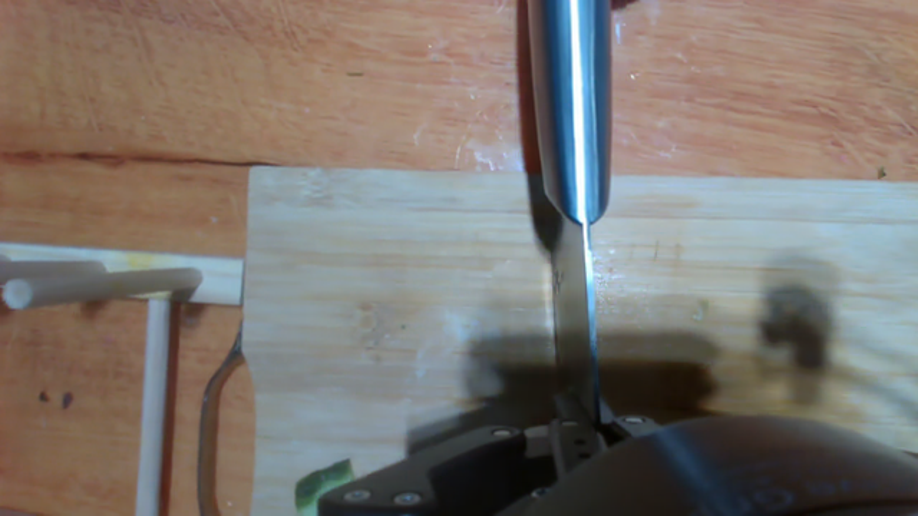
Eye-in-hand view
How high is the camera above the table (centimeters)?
27.7
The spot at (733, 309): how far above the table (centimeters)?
1.6
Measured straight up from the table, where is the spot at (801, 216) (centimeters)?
1.7
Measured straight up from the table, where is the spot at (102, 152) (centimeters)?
0.0
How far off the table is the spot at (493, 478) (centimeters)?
14.9
